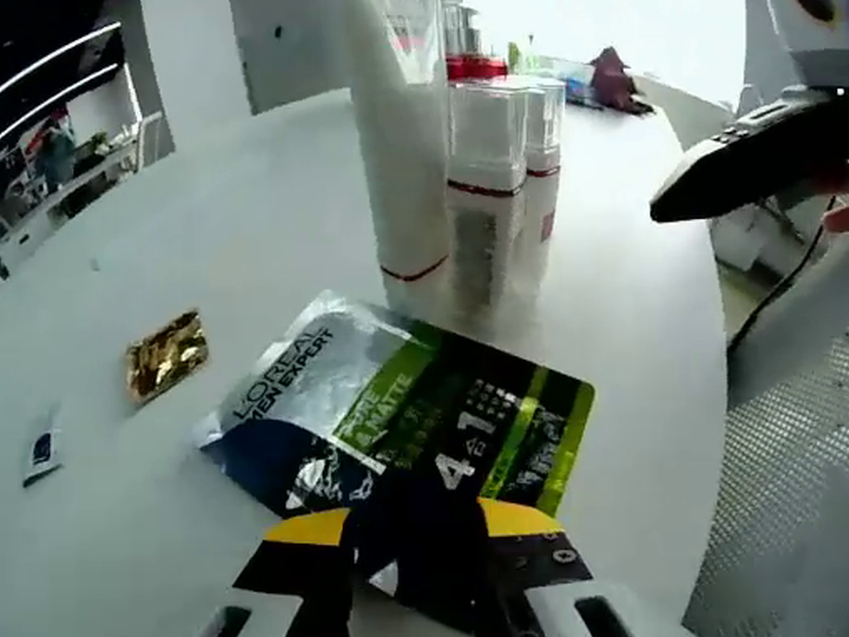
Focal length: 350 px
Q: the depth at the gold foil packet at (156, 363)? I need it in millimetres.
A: Approximately 188 millimeters
